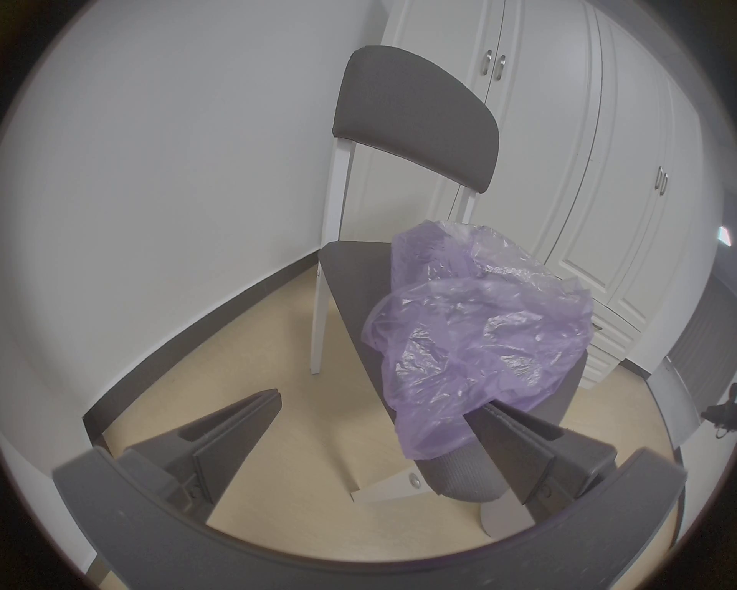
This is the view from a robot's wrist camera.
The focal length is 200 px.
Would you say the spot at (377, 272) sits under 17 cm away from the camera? no
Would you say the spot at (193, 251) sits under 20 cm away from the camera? no
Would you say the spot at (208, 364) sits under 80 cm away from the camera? yes
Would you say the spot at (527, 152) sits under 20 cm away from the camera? no
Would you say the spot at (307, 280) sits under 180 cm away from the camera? yes
